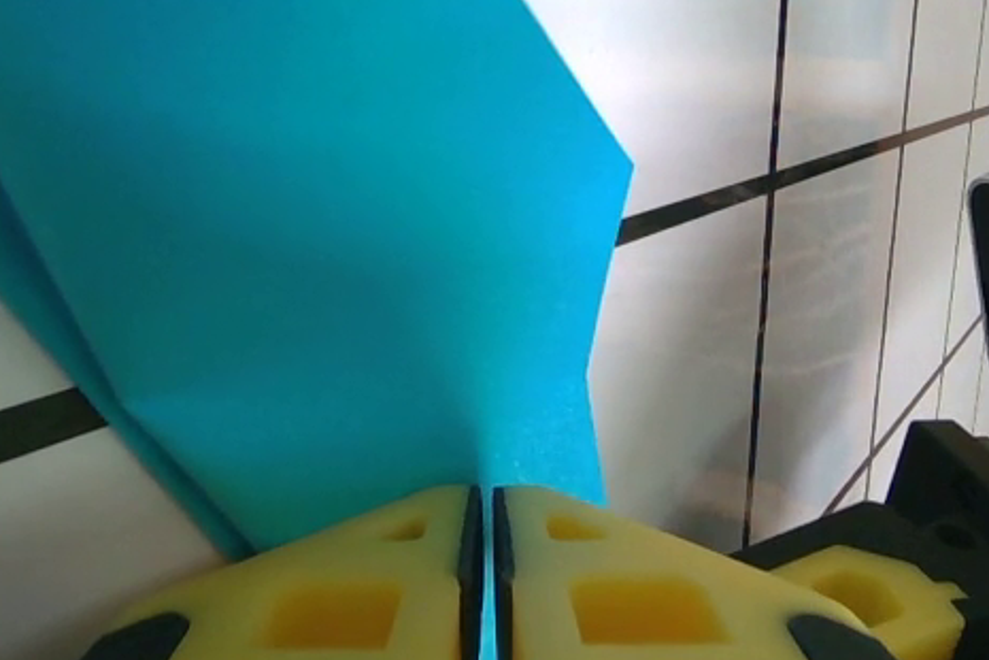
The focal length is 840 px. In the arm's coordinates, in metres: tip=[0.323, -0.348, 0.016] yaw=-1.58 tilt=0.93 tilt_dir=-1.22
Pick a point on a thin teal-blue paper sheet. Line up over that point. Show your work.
Thin teal-blue paper sheet: pixel (305, 169)
Spot straight below the gripper: (431, 499)
Error right in the image ~ -0.020 m
Error up in the image ~ 0.042 m
Image right, in the arm's axes = (cos(yaw), sin(yaw)) = (cos(-1.58), sin(-1.58)) = (-0.009, -1.000)
Image up, in the arm's axes = (-sin(yaw), cos(yaw)) = (1.000, -0.009)
Move = error right * image right + error up * image up = -0.020 * (-0.009, -1.000) + 0.042 * (1.000, -0.009) = (0.042, 0.020) m
New position = tip + move = (0.323, -0.348) + (0.042, 0.020) = (0.365, -0.328) m
Distance to move = sqrt(0.042**2 + 0.020**2) = 0.047 m
Lined up already (within 0.02 m)? 0.047 >= 0.02, so no
